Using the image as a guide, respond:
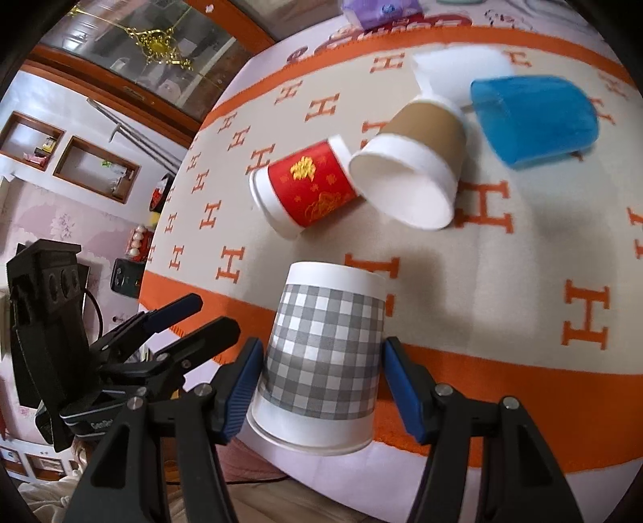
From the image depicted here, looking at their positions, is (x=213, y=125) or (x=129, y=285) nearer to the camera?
(x=213, y=125)

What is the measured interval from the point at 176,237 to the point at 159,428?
1.354ft

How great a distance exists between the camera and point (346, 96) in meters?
0.246

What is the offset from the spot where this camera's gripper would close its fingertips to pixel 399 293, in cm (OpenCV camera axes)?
(5.4, -2.5, 3.9)

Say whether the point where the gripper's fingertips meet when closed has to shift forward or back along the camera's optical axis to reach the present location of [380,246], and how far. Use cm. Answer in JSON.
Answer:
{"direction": "forward", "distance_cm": 5.4}

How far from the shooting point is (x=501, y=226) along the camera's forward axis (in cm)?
13.6

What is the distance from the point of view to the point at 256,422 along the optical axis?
10.0 cm

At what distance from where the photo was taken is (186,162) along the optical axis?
48.3cm

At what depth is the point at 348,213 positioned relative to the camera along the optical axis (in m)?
0.205

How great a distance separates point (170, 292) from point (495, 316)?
433 mm

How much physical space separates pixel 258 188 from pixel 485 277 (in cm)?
17.3

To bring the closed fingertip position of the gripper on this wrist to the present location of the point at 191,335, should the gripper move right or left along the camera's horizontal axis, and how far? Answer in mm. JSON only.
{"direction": "left", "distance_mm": 72}

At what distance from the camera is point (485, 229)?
14.2cm

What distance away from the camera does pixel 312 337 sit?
0.336 feet

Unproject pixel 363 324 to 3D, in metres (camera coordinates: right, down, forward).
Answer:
(0.018, 0.021, 0.107)

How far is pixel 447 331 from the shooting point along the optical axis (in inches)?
5.68

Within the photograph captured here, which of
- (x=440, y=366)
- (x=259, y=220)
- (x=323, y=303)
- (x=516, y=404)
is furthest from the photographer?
(x=259, y=220)

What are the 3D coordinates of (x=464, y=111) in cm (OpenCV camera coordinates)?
(13.2, -15.4, 16.1)

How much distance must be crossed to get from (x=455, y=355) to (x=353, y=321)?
0.280 ft

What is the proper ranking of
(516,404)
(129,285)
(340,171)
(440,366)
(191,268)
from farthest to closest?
(129,285) > (191,268) > (340,171) > (440,366) > (516,404)

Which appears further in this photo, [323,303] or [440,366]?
[440,366]

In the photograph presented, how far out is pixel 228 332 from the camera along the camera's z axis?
132 mm

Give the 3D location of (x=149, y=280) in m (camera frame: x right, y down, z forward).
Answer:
(-0.372, 0.007, 0.436)

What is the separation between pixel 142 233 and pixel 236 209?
3.976 feet

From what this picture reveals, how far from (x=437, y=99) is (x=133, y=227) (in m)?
1.709

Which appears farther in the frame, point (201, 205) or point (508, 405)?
point (201, 205)

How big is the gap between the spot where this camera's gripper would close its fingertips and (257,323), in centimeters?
12.4
